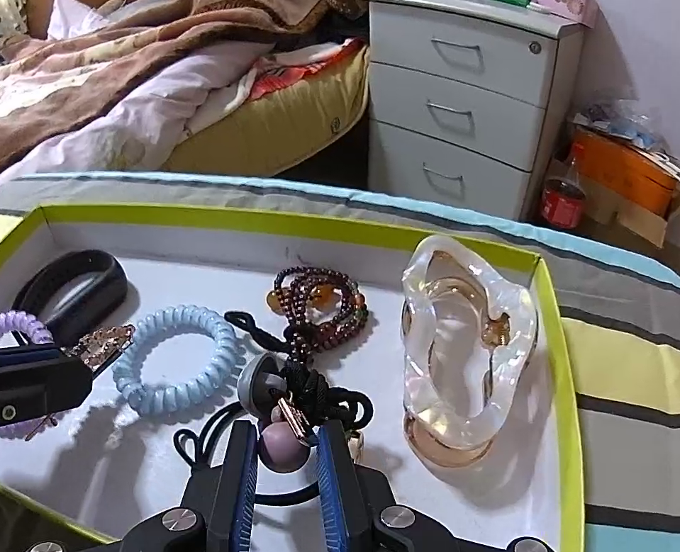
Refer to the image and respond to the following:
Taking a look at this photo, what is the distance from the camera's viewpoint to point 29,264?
210mm

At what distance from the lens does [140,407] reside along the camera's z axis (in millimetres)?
150

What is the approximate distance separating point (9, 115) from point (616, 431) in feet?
3.242

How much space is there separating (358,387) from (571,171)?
88.5 cm

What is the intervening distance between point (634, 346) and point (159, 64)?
2.472ft

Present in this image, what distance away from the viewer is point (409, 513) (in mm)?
78

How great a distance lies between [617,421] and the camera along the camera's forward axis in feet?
0.514

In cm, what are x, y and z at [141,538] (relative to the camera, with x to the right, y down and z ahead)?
(-3.5, 4.7, 6.2)

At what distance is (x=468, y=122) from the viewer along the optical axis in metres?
0.821

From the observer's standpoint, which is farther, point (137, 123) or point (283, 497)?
point (137, 123)

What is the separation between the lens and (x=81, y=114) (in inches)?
23.85

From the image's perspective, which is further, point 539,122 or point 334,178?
point 334,178

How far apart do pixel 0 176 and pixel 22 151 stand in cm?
5.8

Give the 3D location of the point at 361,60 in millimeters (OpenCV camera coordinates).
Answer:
(61, -483, 895)

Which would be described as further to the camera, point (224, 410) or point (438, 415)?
point (224, 410)

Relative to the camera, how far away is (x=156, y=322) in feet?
0.589

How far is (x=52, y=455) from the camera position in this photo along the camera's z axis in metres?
0.133
